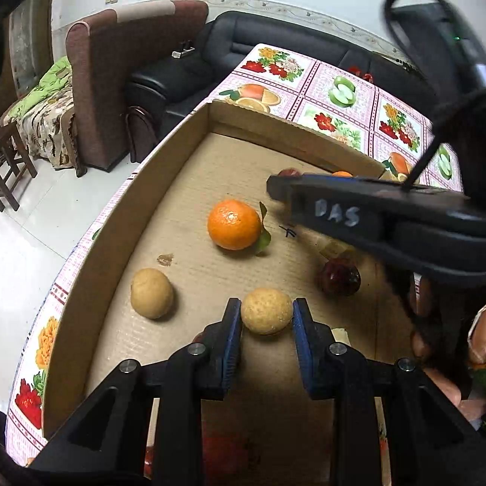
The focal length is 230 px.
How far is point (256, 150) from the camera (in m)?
0.224
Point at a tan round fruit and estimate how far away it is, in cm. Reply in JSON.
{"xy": [266, 310], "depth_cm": 10.9}
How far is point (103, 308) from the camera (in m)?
0.113
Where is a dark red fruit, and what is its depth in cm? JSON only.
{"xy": [339, 276], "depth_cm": 14.9}
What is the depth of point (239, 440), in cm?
10.1
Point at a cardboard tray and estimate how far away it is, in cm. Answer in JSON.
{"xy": [225, 151], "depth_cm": 21.3}
